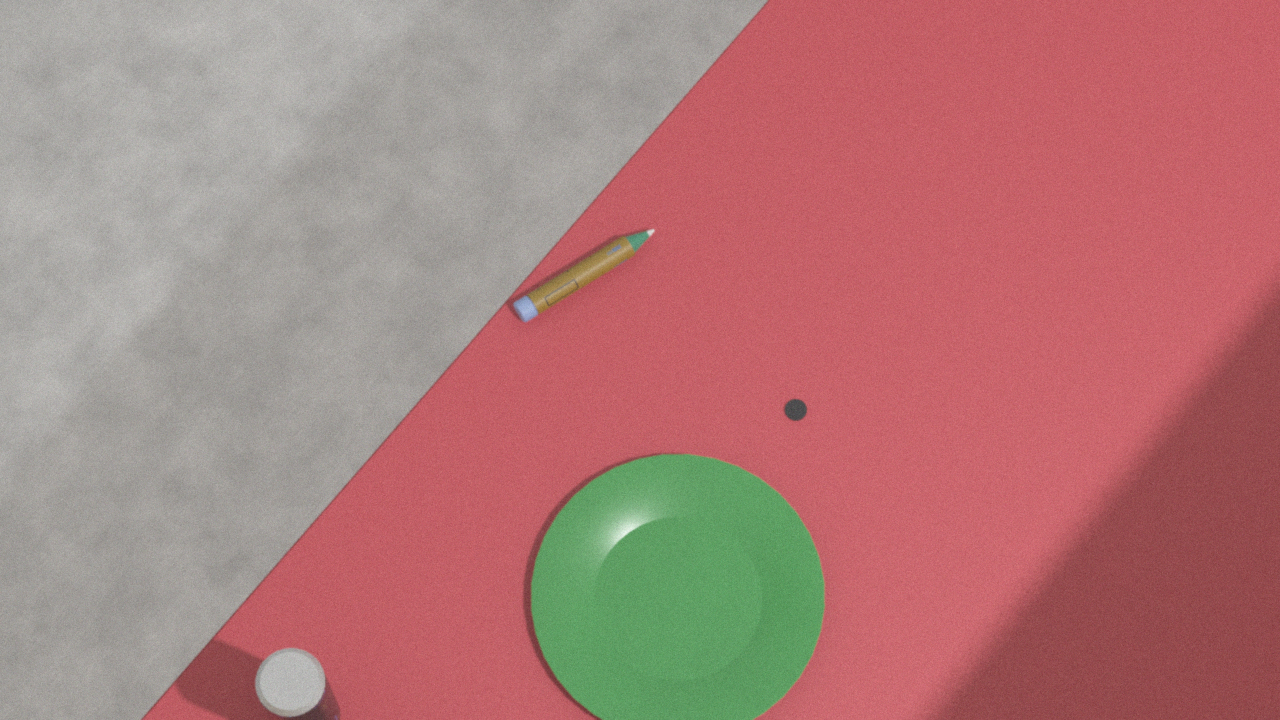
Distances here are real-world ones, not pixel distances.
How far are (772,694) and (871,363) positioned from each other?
0.292 meters

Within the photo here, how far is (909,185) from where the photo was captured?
293.2cm

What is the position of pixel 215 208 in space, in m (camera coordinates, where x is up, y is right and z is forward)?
(0.157, -0.439, 3.648)

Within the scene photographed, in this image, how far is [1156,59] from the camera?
2.964 meters

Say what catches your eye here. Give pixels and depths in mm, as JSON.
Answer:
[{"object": "marker", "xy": [579, 275], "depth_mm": 2892}, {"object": "coin", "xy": [795, 409], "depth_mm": 2872}]

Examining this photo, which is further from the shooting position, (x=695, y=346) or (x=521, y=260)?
(x=521, y=260)

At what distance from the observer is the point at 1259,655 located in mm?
2807

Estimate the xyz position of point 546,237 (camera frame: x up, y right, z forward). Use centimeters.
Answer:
(12.6, -9.6, 363.4)

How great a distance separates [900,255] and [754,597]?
0.316m

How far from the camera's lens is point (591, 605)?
2.821 metres

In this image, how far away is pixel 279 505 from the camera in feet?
11.647

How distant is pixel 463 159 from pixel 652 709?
1017 mm

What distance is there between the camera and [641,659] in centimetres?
280.8

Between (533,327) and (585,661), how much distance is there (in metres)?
0.287

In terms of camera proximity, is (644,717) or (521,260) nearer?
(644,717)

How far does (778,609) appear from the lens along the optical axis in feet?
9.233

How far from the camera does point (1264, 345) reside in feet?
9.469
